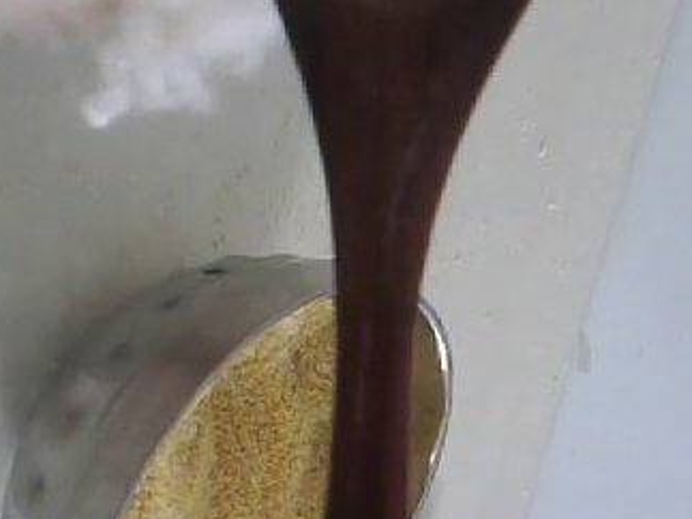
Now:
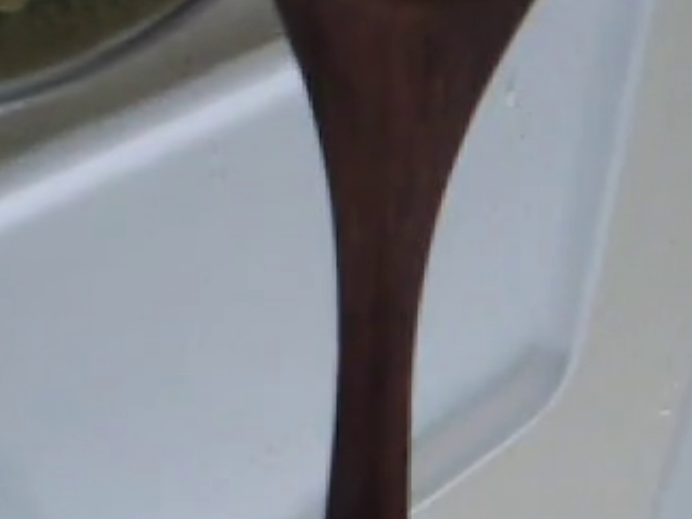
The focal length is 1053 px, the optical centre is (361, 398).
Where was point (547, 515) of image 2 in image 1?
out of view
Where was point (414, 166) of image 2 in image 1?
moved
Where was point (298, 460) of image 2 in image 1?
out of view
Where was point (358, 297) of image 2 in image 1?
moved
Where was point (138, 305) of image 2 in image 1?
out of view
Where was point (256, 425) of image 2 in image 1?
out of view
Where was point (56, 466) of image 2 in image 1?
out of view
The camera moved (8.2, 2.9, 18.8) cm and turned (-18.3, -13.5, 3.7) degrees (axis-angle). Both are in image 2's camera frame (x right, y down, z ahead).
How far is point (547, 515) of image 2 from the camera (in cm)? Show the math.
In image 1: out of view, so can't triangulate
Estimated depth ≈ 51.3 cm
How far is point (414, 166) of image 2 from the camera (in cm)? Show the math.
In image 1: it moved, so can't triangulate
Estimated depth ≈ 11.2 cm
